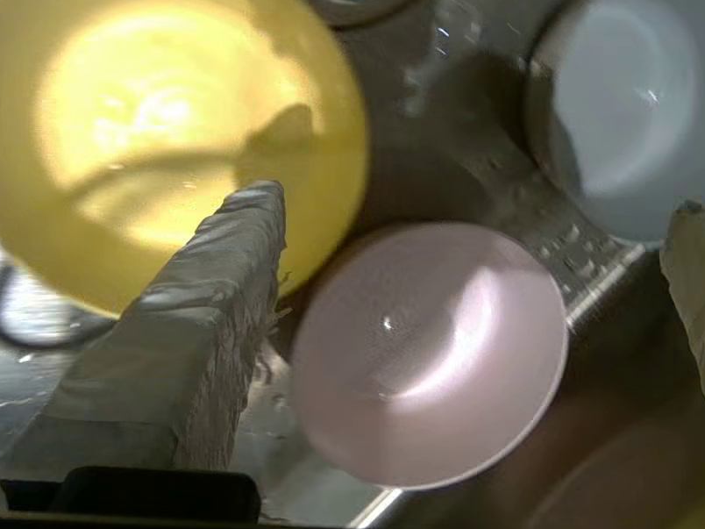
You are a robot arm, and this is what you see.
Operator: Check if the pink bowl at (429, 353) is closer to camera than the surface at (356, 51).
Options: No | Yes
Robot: No
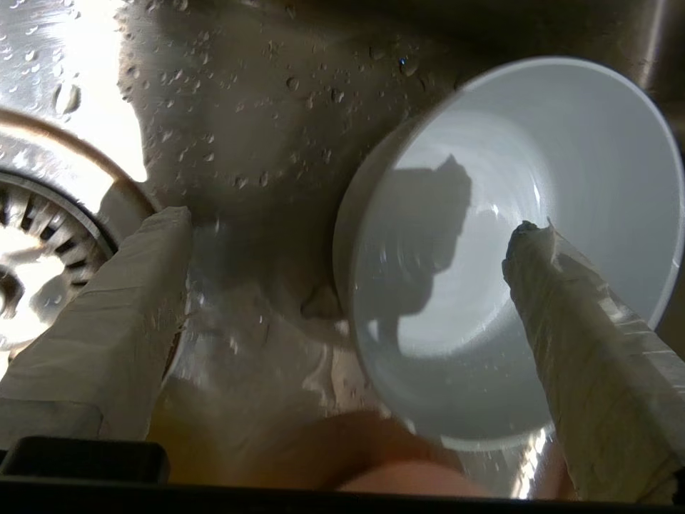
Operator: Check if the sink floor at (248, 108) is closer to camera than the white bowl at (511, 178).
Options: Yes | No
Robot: Yes
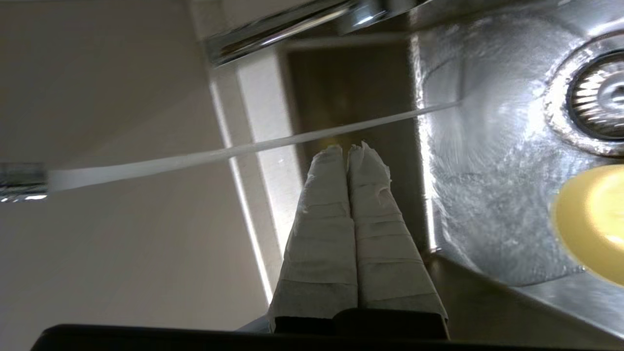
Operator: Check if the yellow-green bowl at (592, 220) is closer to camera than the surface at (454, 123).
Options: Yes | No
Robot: Yes
